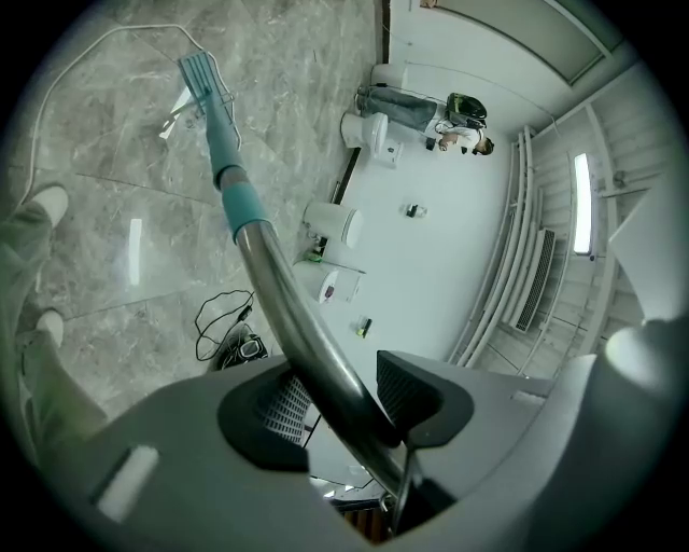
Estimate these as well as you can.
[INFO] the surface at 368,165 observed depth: 6.8 ft
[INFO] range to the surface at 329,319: 7.8 ft
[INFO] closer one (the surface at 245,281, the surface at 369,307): the surface at 245,281
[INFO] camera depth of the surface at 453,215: 6.4 ft
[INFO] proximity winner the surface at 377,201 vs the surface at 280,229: the surface at 280,229
